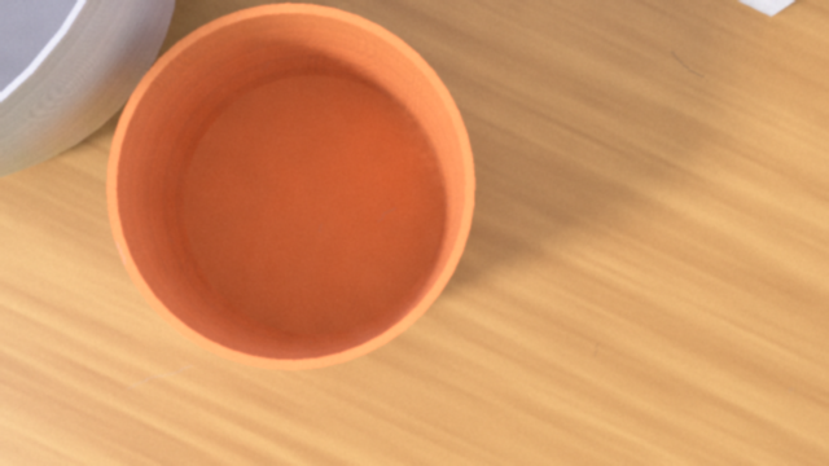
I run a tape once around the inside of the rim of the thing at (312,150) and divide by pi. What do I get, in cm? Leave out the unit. 7
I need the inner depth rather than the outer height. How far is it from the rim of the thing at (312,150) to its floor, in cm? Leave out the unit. 6
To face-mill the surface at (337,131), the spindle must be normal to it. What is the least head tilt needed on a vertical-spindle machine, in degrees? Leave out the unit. 0
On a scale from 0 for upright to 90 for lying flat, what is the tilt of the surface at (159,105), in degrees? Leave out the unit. 1
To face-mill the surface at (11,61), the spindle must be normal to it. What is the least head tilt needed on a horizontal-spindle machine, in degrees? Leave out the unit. 90
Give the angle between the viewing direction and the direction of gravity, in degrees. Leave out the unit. 2
